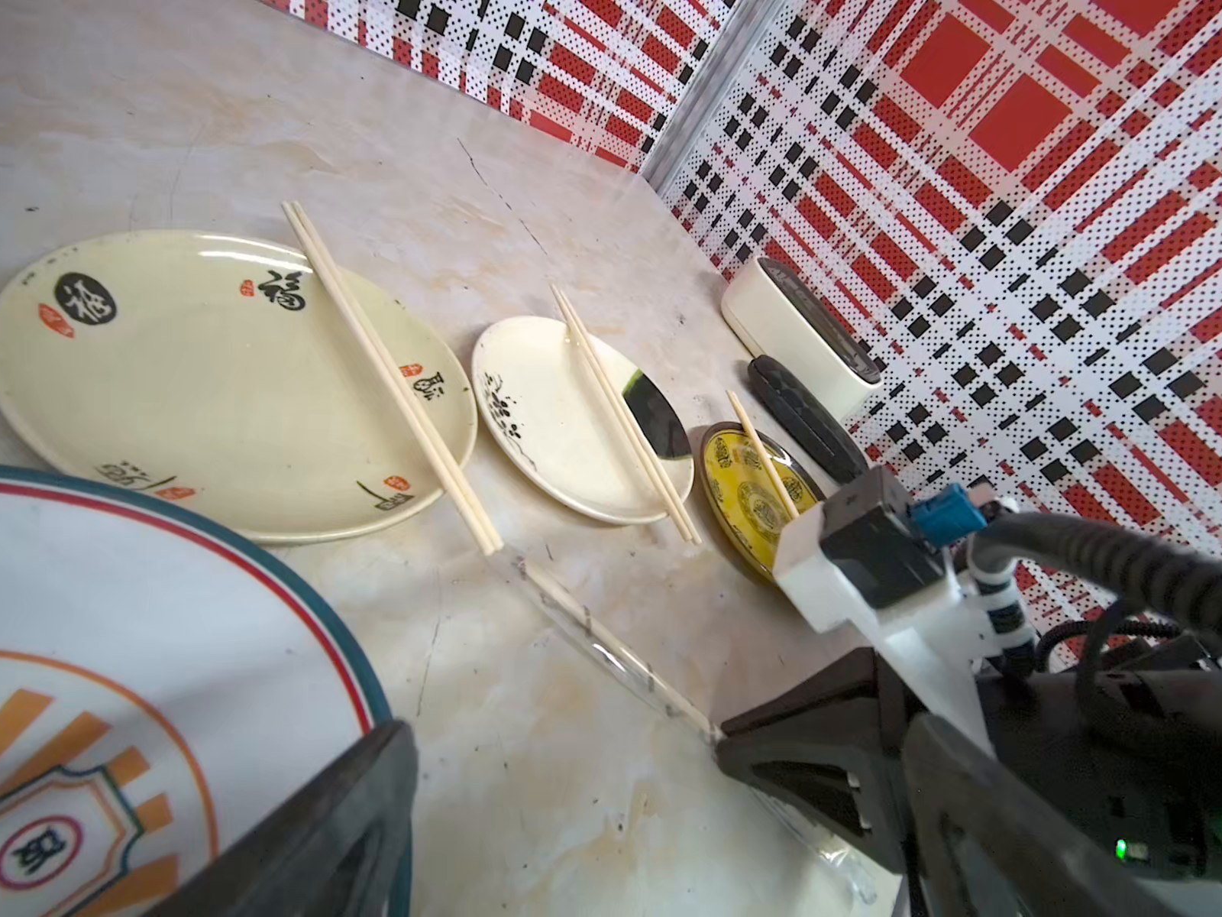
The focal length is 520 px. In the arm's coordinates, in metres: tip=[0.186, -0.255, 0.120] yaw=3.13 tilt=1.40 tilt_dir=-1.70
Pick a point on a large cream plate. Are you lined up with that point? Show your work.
Large cream plate: pixel (193, 382)
Going straight down, the gripper lands at: (447, 891)
Gap right in the picture ≈ -0.141 m
Gap up in the picture ≈ 0.122 m
Picture right, in the arm's axes = (cos(yaw), sin(yaw)) = (cos(3.13), sin(3.13)) = (-1.000, 0.012)
Picture up, in the arm's axes = (-sin(yaw), cos(yaw)) = (-0.012, -1.000)
Move = gap right · picture right + gap up · picture up = -0.141 · (-1.000, 0.012) + 0.122 · (-0.012, -1.000) = (0.140, -0.124) m
Target = tip + move = (0.186, -0.255) + (0.140, -0.124) = (0.326, -0.379) m
Distance to move = √(0.140² + (-0.124)²) = 0.187 m
Lined up (within 0.02 m)? 0.187 ≥ 0.02, so no
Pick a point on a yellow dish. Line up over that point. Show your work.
Yellow dish: pixel (751, 492)
Going straight down, the gripper lands at: (447, 891)
Gap right in the picture ≈ 0.155 m
Gap up in the picture ≈ 0.248 m
Picture right, in the arm's axes = (cos(yaw), sin(yaw)) = (cos(3.13), sin(3.13)) = (-1.000, 0.012)
Picture up, in the arm's axes = (-sin(yaw), cos(yaw)) = (-0.012, -1.000)
Move = gap right · picture right + gap up · picture up = 0.155 · (-1.000, 0.012) + 0.248 · (-0.012, -1.000) = (-0.158, -0.246) m
Target = tip + move = (0.186, -0.255) + (-0.158, -0.246) = (0.028, -0.501) m
Distance to move = √((-0.158)² + (-0.246)²) = 0.292 m
Lined up already (within 0.02 m)? 0.292 ≥ 0.02, so no
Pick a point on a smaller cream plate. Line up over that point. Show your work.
Smaller cream plate: pixel (551, 427)
Going straight down, the gripper lands at: (447, 891)
Gap right in the picture ≈ -0.006 m (as if seen from straight overhead; perspective puts the point's pixel right of the landing spot)
Gap up in the picture ≈ 0.202 m
Picture right, in the arm's axes = (cos(yaw), sin(yaw)) = (cos(3.13), sin(3.13)) = (-1.000, 0.012)
Picture up, in the arm's axes = (-sin(yaw), cos(yaw)) = (-0.012, -1.000)
Move = gap right · picture right + gap up · picture up = -0.006 · (-1.000, 0.012) + 0.202 · (-0.012, -1.000) = (0.004, -0.202) m
Target = tip + move = (0.186, -0.255) + (0.004, -0.202) = (0.190, -0.457) m
Distance to move = √(0.004² + (-0.202)²) = 0.202 m
Lined up already (within 0.02 m)? 0.202 ≥ 0.02, so no
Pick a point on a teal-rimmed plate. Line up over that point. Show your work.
Teal-rimmed plate: pixel (115, 602)
Going straight down, the gripper lands at: (447, 891)
Gap right in the picture ≈ -0.110 m
Gap up in the picture ≈ 0.042 m
Picture right, in the arm's axes = (cos(yaw), sin(yaw)) = (cos(3.13), sin(3.13)) = (-1.000, 0.012)
Picture up, in the arm's axes = (-sin(yaw), cos(yaw)) = (-0.012, -1.000)
Move = gap right · picture right + gap up · picture up = -0.110 · (-1.000, 0.012) + 0.042 · (-0.012, -1.000) = (0.109, -0.043) m
Target = tip + move = (0.186, -0.255) + (0.109, -0.043) = (0.295, -0.298) m
Distance to move = √(0.109² + (-0.043)²) = 0.117 m
Lined up already (within 0.02 m)? 0.117 ≥ 0.02, so no
